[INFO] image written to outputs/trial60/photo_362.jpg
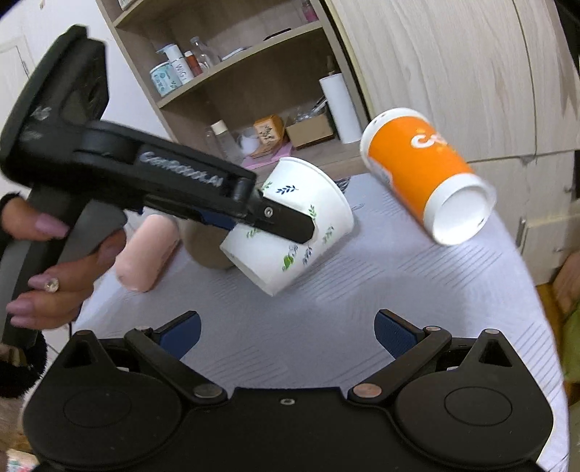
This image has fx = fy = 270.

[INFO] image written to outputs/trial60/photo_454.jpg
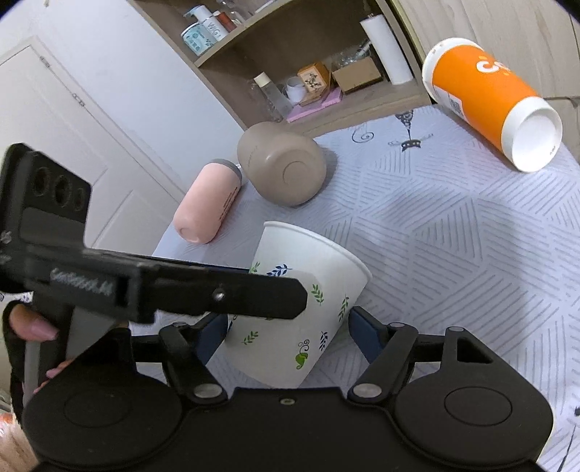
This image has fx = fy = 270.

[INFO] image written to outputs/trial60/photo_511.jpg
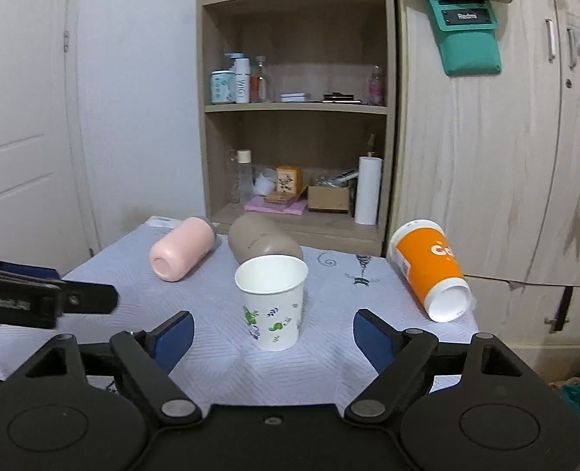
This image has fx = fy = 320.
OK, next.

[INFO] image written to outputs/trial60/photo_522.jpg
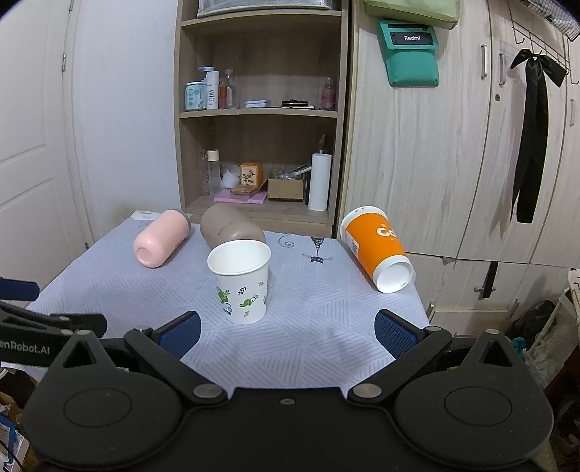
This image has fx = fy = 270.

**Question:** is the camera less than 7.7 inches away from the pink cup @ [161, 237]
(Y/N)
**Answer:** N

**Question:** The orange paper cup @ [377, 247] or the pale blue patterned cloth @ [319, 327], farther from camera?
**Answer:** The orange paper cup.

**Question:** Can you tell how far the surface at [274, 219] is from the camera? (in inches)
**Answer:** It's 31.2 inches away.

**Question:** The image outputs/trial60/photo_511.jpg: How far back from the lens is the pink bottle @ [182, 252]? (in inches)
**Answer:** Roughly 16.3 inches from the viewpoint.

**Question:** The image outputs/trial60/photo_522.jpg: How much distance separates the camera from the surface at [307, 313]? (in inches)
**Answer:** The camera is 13.0 inches from the surface at [307, 313].

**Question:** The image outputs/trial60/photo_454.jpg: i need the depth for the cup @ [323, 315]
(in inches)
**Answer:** That's 4.8 inches.

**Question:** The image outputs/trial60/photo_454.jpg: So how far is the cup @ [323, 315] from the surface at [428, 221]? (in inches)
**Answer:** That's roughly 4.4 inches.

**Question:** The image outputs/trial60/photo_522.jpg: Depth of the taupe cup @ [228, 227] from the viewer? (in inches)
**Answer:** 14.7 inches.

